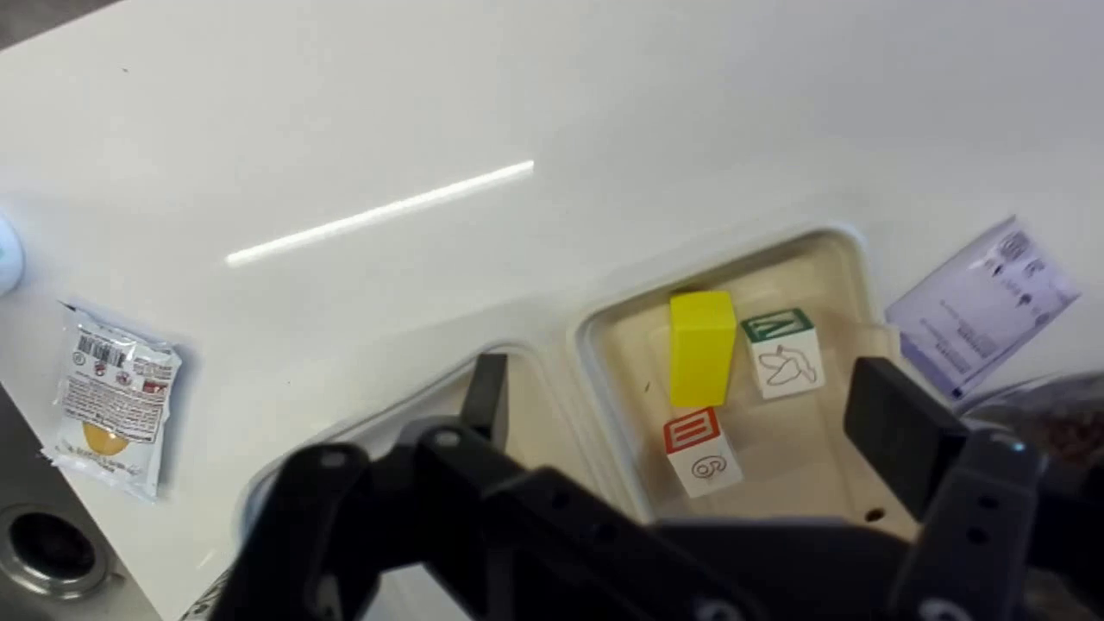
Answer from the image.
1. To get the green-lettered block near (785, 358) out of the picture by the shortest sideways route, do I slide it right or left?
Right
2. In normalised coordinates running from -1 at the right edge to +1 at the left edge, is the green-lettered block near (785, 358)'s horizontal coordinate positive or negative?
Negative
